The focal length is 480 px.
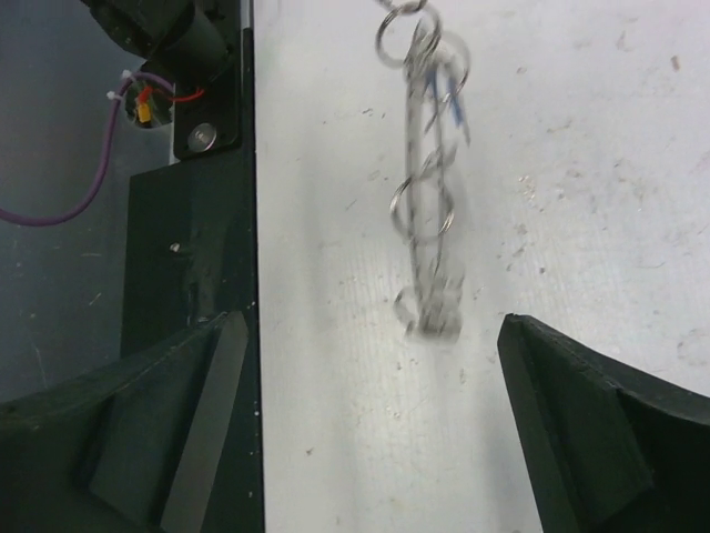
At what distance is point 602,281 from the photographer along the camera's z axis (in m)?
0.317

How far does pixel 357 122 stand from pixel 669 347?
0.292 meters

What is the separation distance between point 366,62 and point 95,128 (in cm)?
30.1

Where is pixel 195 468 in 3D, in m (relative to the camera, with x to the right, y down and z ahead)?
(-0.037, 0.047, 0.115)

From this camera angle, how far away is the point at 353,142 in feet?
1.355

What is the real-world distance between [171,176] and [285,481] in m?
0.296

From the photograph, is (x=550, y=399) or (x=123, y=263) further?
(x=123, y=263)

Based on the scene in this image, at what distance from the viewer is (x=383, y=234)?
1.249 ft

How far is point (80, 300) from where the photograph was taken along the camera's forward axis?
1.523ft

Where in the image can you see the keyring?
(429, 167)

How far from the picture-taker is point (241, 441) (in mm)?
374

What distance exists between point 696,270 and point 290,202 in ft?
1.008

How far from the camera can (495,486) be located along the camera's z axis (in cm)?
30.7

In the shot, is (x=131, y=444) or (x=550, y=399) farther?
(x=550, y=399)

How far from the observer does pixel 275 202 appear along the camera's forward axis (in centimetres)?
42.3

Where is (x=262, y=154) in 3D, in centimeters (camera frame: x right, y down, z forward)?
(-8.3, -10.1, 44.2)

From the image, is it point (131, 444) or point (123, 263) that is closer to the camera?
point (131, 444)

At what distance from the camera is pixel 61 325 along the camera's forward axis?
0.464 meters
